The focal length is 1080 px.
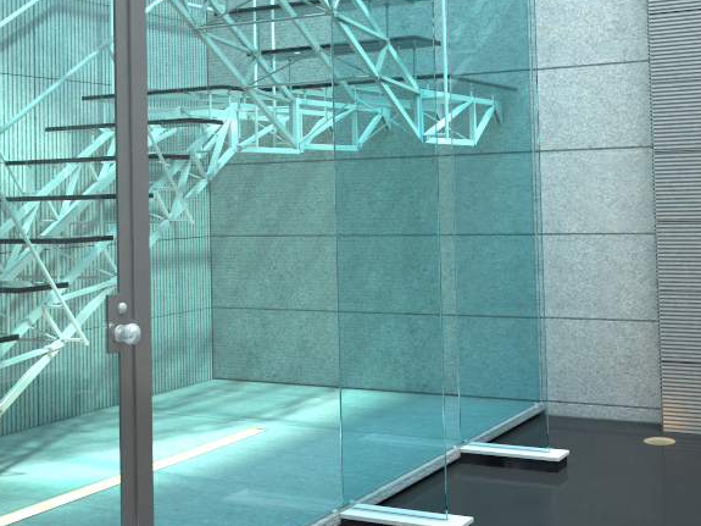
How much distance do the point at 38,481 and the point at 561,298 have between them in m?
3.21

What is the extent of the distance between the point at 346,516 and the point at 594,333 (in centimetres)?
200

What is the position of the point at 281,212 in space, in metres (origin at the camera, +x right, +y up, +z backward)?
(-0.21, 0.15, -3.34)

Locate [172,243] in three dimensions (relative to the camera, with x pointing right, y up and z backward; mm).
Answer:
(-470, 54, -2898)

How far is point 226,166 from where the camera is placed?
3091 mm

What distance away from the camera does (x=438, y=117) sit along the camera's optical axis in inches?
169

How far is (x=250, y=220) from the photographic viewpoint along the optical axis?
126 inches

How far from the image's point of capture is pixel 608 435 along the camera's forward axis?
4826 mm

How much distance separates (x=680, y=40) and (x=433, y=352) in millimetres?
2108

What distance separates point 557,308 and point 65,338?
313 centimetres

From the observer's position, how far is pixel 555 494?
3947mm

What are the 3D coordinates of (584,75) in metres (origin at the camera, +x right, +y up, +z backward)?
(1.12, 0.90, -5.07)

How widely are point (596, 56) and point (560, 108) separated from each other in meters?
0.30

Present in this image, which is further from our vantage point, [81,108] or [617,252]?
[617,252]

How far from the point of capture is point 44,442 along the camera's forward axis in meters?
2.54

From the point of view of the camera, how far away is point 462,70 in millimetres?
4367

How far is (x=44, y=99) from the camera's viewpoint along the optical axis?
250 cm

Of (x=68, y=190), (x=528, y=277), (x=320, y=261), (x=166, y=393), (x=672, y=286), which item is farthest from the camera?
(x=672, y=286)

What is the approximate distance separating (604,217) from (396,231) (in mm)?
1896

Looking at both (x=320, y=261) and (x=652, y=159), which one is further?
(x=652, y=159)

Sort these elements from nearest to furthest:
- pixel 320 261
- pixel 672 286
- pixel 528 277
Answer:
pixel 320 261, pixel 528 277, pixel 672 286

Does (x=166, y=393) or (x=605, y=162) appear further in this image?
(x=605, y=162)

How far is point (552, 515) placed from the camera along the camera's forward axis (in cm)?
370
